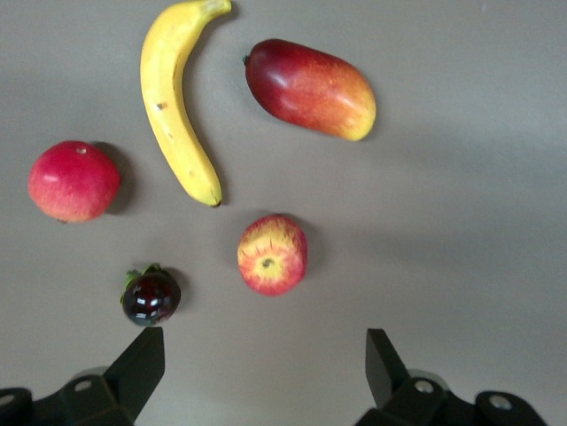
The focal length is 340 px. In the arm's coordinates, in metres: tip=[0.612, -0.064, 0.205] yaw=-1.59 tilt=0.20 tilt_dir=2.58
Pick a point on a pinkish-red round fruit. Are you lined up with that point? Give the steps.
Pinkish-red round fruit: pixel (74, 180)
Spot straight below the gripper: (292, 240)
Error right in the picture ≈ -0.197 m
Error up in the picture ≈ 0.058 m
Picture right, in the arm's axes = (cos(yaw), sin(yaw)) = (cos(-1.59), sin(-1.59)) = (-0.019, -1.000)
Picture up, in the arm's axes = (-sin(yaw), cos(yaw)) = (1.000, -0.019)
Move = error right · picture right + error up · picture up = -0.197 · (-0.019, -1.000) + 0.058 · (1.000, -0.019) = (0.062, 0.196) m
Target = tip + move = (0.612, -0.064) + (0.062, 0.196) = (0.674, 0.132) m
Distance to move = √(0.062² + 0.196²) = 0.206 m
Lined up (within 0.02 m)? 0.206 ≥ 0.02, so no
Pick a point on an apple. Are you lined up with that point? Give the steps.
Apple: pixel (272, 256)
Spot straight below the gripper: (292, 240)
Error right in the picture ≈ -0.018 m
Error up in the picture ≈ -0.012 m
Picture right, in the arm's axes = (cos(yaw), sin(yaw)) = (cos(-1.59), sin(-1.59)) = (-0.019, -1.000)
Picture up, in the arm's axes = (-sin(yaw), cos(yaw)) = (1.000, -0.019)
Move = error right · picture right + error up · picture up = -0.018 · (-0.019, -1.000) + (-0.012) · (1.000, -0.019) = (-0.012, 0.018) m
Target = tip + move = (0.612, -0.064) + (-0.012, 0.018) = (0.600, -0.046) m
Distance to move = √((-0.012)² + 0.018²) = 0.022 m
Lined up (within 0.02 m)? 0.022 ≥ 0.02, so no
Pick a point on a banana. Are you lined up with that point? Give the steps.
Banana: pixel (168, 84)
Spot straight below the gripper: (292, 240)
Error right in the picture ≈ -0.112 m
Error up in the picture ≈ 0.140 m
Picture right, in the arm's axes = (cos(yaw), sin(yaw)) = (cos(-1.59), sin(-1.59)) = (-0.019, -1.000)
Picture up, in the arm's axes = (-sin(yaw), cos(yaw)) = (1.000, -0.019)
Move = error right · picture right + error up · picture up = -0.112 · (-0.019, -1.000) + 0.140 · (1.000, -0.019) = (0.142, 0.109) m
Target = tip + move = (0.612, -0.064) + (0.142, 0.109) = (0.754, 0.045) m
Distance to move = √(0.142² + 0.109²) = 0.179 m
Lined up (within 0.02 m)? 0.179 ≥ 0.02, so no
